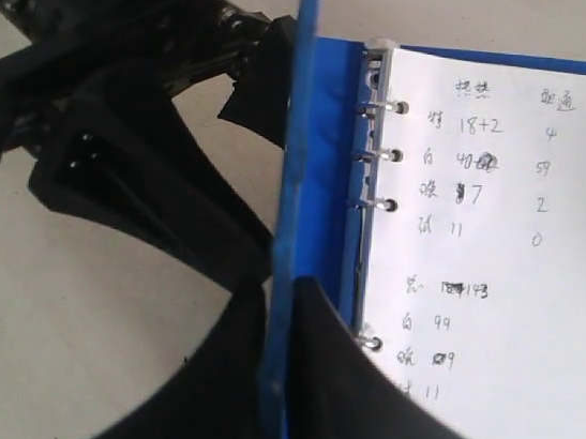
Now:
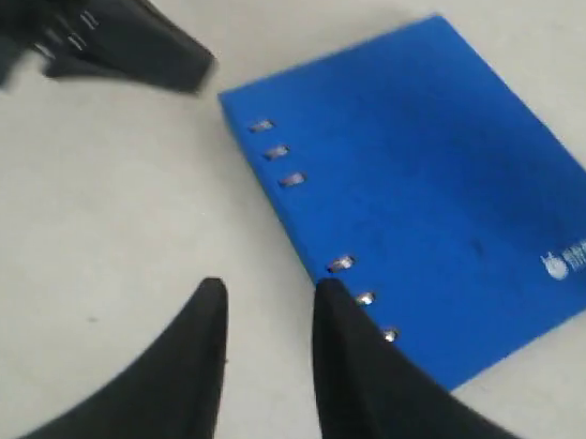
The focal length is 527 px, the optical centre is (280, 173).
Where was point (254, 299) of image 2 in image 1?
hidden
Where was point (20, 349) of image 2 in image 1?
[121, 368]
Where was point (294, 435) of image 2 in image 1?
out of view
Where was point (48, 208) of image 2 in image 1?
hidden
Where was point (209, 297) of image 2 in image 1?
on the gripper
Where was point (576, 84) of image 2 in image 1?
out of view
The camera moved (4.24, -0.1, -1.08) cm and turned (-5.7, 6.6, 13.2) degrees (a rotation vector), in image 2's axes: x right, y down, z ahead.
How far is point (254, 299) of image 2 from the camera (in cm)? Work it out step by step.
In image 1: hidden, so can't triangulate
Depth: about 25.8 cm
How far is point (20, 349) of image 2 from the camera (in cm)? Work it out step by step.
In image 1: (121, 368)
Lens distortion: small
Corrected for the turn = (121, 368) rotated by (5.7, -6.6, -13.2) degrees = (103, 354)
Disparity in x = 103 - 20 = 83 px
Pixels from centre = 103 - 280 = -177 px
Depth = (focal length * move right - pixels from centre * move ahead) / disparity = (527 * 4.24 - (-177) * (-1.08)) / 83 = (2234.48 - 191.16) / 83 = 2043.32 / 83 = 24.6 cm
